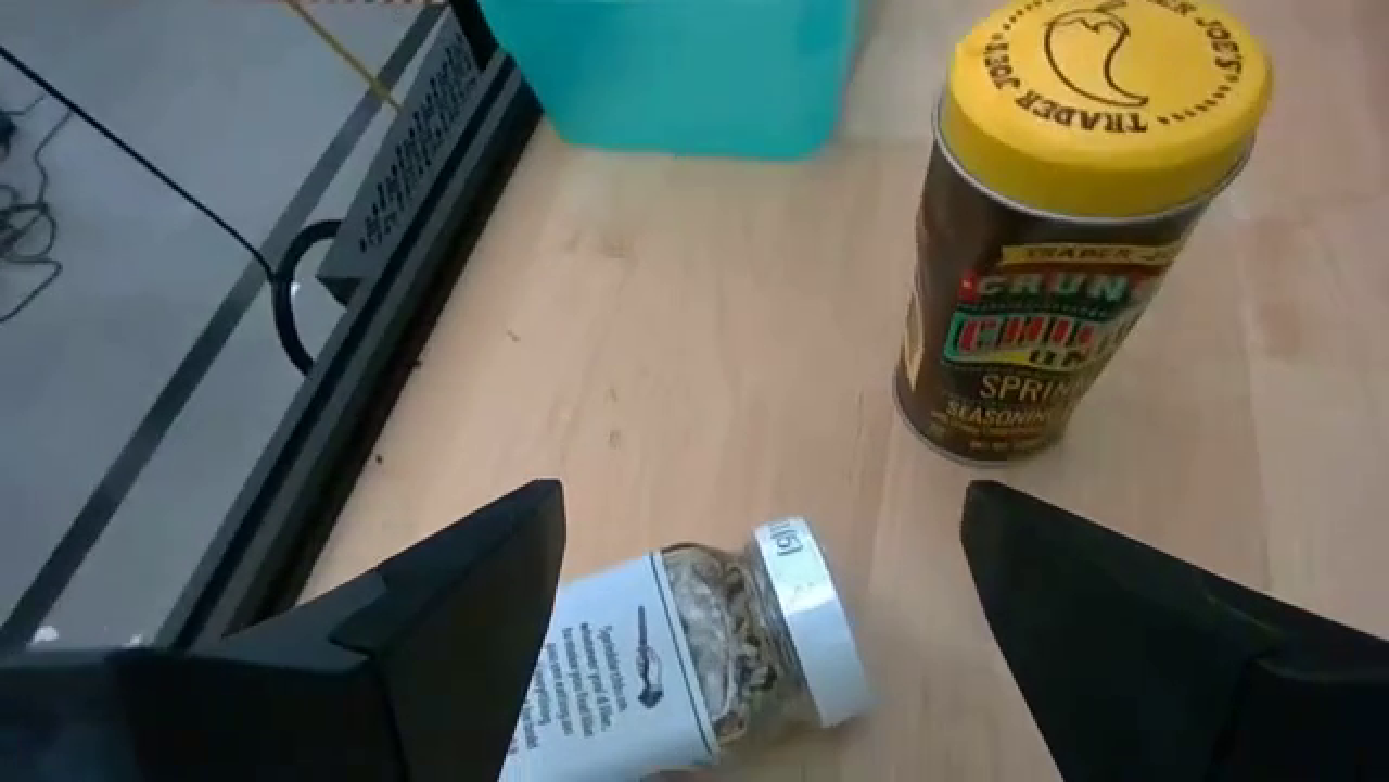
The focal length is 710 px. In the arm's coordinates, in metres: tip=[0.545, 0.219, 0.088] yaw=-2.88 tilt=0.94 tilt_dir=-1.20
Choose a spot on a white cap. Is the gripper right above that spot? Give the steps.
White cap: pixel (812, 624)
Spot straight below the gripper: (781, 595)
Gap right in the image ≈ 0.006 m
Gap up in the image ≈ -0.006 m
Image right, in the arm's axes = (cos(yaw), sin(yaw)) = (cos(-2.88), sin(-2.88)) = (-0.966, -0.259)
Image up, in the arm's axes = (-sin(yaw), cos(yaw)) = (0.259, -0.966)
Move = gap right × image right + gap up × image up = 0.006 × (-0.966, -0.259) + (-0.006) × (0.259, -0.966) = (-0.007, 0.004) m
Target = tip + move = (0.545, 0.219) + (-0.007, 0.004) = (0.538, 0.223) m
Length of the move = √((-0.007)² + 0.004²) = 0.008 m
Lined up (within 0.02 m)? 0.008 < 0.02, so yes
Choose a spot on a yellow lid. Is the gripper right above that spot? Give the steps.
Yellow lid: pixel (1103, 135)
Spot straight below the gripper: (781, 595)
Gap right in the image ≈ 0.056 m
Gap up in the image ≈ 0.045 m
Image right, in the arm's axes = (cos(yaw), sin(yaw)) = (cos(-2.88), sin(-2.88)) = (-0.966, -0.259)
Image up, in the arm's axes = (-sin(yaw), cos(yaw)) = (0.259, -0.966)
Move = gap right × image right + gap up × image up = 0.056 × (-0.966, -0.259) + 0.045 × (0.259, -0.966) = (-0.042, -0.058) m
Target = tip + move = (0.545, 0.219) + (-0.042, -0.058) = (0.503, 0.161) m
Length of the move = √((-0.042)² + (-0.058)²) = 0.072 m
Lined up (within 0.02 m)? 0.072 ≥ 0.02, so no
